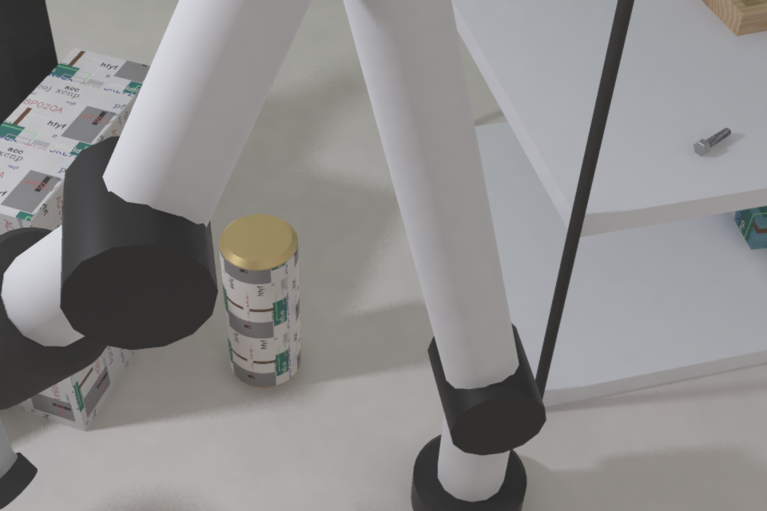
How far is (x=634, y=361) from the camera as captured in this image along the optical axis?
830mm

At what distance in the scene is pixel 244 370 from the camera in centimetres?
80.5

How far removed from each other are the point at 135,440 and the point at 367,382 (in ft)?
0.57

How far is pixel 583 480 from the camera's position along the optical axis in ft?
2.54

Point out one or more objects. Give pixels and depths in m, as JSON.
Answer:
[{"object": "can", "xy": [261, 299], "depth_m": 0.746}]

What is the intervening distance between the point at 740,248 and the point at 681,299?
0.277 feet

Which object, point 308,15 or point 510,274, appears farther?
point 308,15

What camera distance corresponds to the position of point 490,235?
0.56m

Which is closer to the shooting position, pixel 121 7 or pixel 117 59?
pixel 117 59

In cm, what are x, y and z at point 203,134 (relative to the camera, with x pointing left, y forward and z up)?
(6.6, 40.4, 4.4)

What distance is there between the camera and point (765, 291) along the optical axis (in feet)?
2.91

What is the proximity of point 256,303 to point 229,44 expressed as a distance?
37.2 centimetres

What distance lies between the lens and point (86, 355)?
482 mm

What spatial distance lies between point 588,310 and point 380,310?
16.3 cm

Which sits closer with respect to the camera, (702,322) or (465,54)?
(702,322)

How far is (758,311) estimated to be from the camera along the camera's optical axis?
0.87 meters

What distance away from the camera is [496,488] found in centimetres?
71.7

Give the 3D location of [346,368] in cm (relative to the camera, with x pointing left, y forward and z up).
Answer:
(2.8, 83.5, -8.6)
